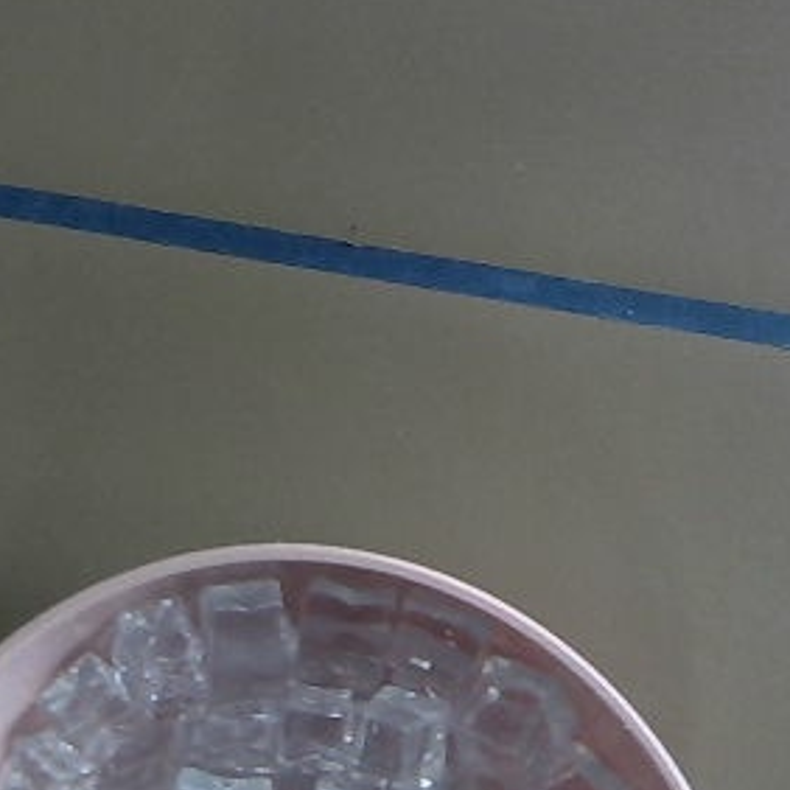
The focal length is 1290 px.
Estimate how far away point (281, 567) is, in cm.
31.3
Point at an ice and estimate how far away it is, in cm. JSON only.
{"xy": [250, 642], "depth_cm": 33.2}
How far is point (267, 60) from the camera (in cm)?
39.8
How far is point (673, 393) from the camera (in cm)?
38.5
